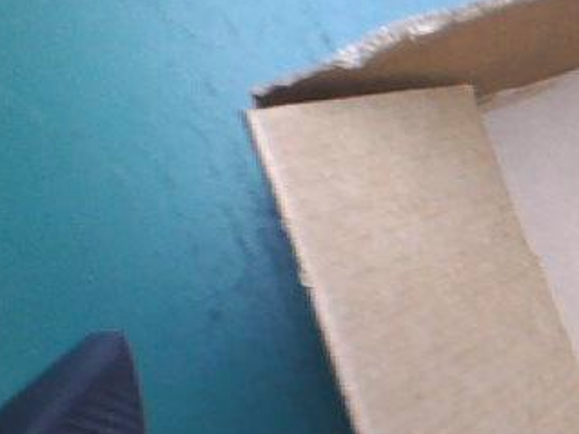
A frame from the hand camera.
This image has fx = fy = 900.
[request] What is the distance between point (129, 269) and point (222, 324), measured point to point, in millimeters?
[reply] It comes to 37 millimeters.
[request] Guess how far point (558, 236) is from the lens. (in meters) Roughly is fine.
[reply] Point (558, 236) sits about 0.30 meters away.
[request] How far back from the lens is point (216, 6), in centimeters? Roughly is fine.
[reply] About 31 centimeters from the camera.
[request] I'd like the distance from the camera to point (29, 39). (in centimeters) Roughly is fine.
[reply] About 32 centimeters.
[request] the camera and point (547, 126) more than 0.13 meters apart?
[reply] Yes
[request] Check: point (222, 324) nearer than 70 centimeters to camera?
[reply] Yes
